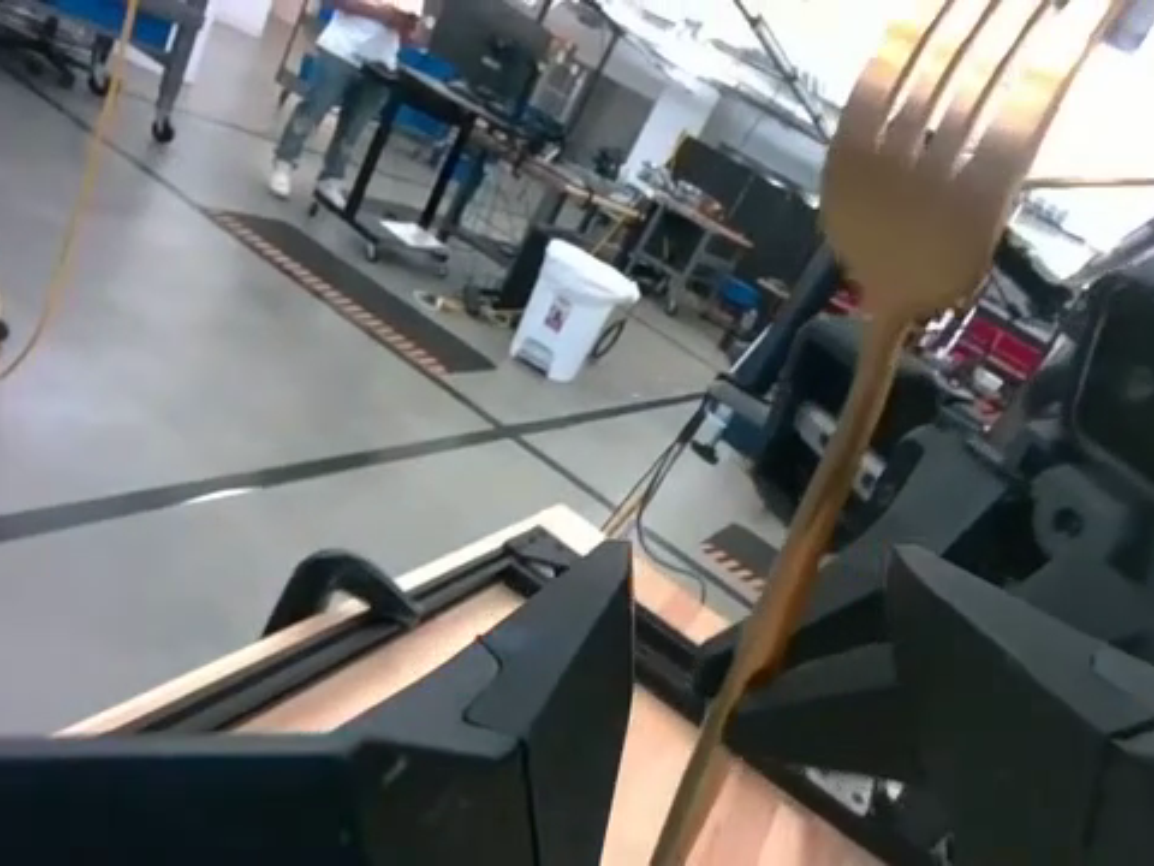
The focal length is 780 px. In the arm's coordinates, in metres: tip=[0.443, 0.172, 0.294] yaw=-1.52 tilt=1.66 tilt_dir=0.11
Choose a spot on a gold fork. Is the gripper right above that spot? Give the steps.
Gold fork: at (950, 109)
Where the gripper would land: (763, 577)
Gap right in the picture ≈ -0.012 m, after correcting for the viewing angle (in raw pixels, the point is right of the landing spot)
Gap up in the picture ≈ -0.004 m
Picture right, in the arm's axes = (cos(yaw), sin(yaw)) = (cos(-1.52), sin(-1.52)) = (0.051, -0.999)
Picture up, in the arm's axes = (-sin(yaw), cos(yaw)) = (0.999, 0.051)
Move = gap right × picture right + gap up × picture up = -0.012 × (0.051, -0.999) + (-0.004) × (0.999, 0.051) = (-0.005, 0.012) m
New position = tip + move = (0.443, 0.172) + (-0.005, 0.012) = (0.438, 0.184) m
Length of the move = √((-0.005)² + 0.012²) = 0.013 m
Lined up (within 0.02 m)? 0.013 < 0.02, so yes
